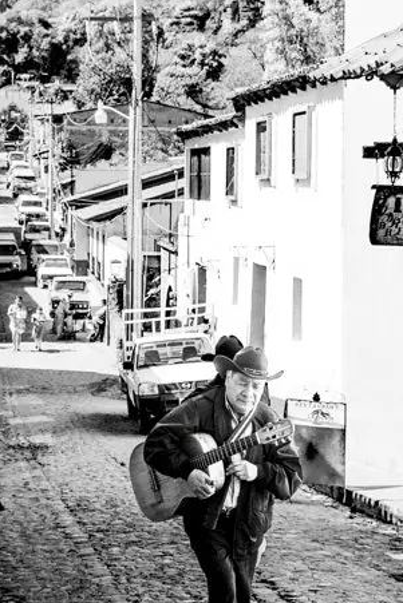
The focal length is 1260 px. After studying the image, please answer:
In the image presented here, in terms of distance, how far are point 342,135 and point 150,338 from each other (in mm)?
5410

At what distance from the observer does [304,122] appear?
21.4 meters

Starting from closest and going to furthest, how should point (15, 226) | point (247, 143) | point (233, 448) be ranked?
1. point (233, 448)
2. point (247, 143)
3. point (15, 226)

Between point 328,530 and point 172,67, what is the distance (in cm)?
5794

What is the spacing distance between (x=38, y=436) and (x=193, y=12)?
185ft

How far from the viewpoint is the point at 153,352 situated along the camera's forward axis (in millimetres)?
22466

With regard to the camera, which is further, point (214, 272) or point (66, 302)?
point (66, 302)

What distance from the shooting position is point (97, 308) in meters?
40.5

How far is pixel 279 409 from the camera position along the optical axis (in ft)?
46.9

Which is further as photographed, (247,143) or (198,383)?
(247,143)

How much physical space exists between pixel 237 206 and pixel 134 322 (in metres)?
3.43

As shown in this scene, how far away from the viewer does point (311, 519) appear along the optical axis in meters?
12.3

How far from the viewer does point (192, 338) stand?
2274cm

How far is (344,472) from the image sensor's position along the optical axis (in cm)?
1417

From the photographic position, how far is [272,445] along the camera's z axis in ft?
20.7

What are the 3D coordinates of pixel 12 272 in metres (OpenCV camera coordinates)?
(-8.22, -1.30, 55.35)

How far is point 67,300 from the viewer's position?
134 feet

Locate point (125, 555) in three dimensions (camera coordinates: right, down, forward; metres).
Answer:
(-0.59, 1.96, 9.92)

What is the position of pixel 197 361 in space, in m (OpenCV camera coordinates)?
(-0.07, 1.05, 22.33)

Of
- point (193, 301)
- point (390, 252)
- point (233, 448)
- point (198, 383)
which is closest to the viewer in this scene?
point (233, 448)

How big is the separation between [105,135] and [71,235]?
6.47 metres

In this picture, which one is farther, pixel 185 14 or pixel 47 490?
pixel 185 14

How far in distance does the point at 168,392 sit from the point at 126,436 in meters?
1.02
